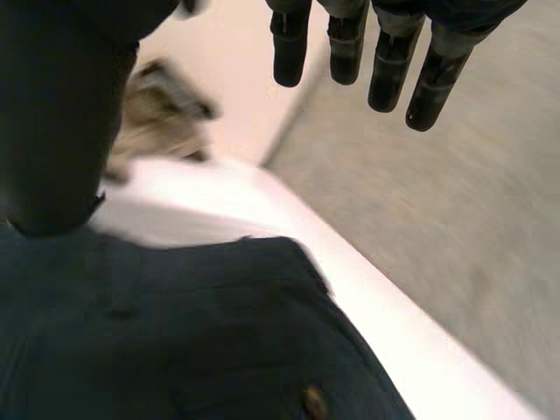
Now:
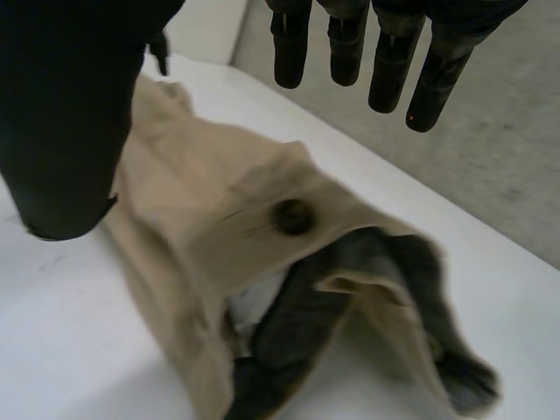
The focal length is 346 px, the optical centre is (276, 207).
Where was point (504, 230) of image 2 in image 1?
out of view
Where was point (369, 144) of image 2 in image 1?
[397, 280]
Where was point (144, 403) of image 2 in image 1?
out of view
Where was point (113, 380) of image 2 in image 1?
out of view
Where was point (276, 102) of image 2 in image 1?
[299, 212]
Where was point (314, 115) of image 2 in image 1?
[339, 234]
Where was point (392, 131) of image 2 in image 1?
[426, 271]
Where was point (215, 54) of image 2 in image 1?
[249, 154]
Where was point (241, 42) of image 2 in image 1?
[278, 147]
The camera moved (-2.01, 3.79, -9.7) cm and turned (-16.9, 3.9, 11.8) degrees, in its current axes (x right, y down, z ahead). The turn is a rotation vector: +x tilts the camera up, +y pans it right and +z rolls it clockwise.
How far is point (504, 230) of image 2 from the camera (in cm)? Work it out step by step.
Match in image 1: out of view, so can't triangulate
Estimated depth ≈ 64.4 cm
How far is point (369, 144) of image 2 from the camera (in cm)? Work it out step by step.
Match in image 1: (397, 280)
Lens distortion: small
Corrected for the turn = (397, 280) rotated by (16.9, -3.9, -11.8) degrees = (372, 154)
Disparity in y = 154 − 144 = 10 px
Pixels from centre = 154 − 207 = -53 px
Depth = (focal length × move down − pixels from centre × move ahead) / disparity = (346 × 3.79 − (-53) × (-9.7)) / 10 = (1311.34 − 514.1) / 10 = 797.24 / 10 = 79.7 cm
